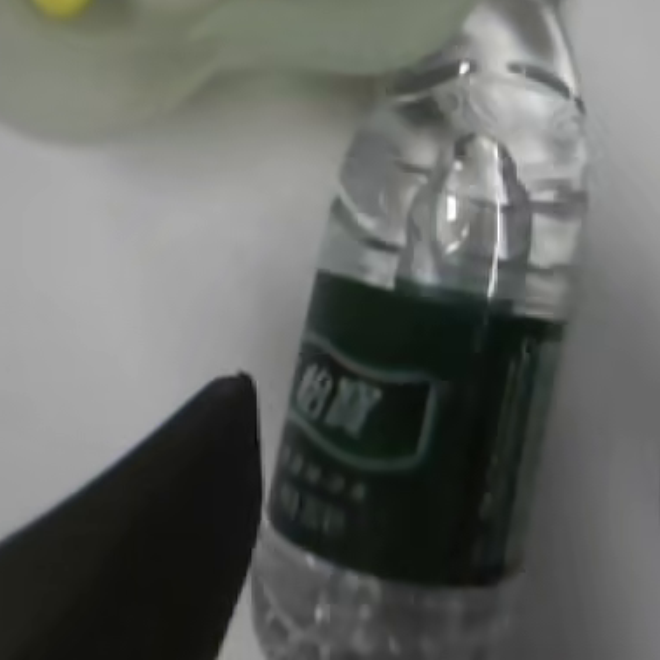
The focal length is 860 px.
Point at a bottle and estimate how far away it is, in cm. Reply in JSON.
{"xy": [390, 554], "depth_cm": 16.8}
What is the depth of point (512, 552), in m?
0.18
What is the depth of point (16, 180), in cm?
22.1
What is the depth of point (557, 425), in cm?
23.0
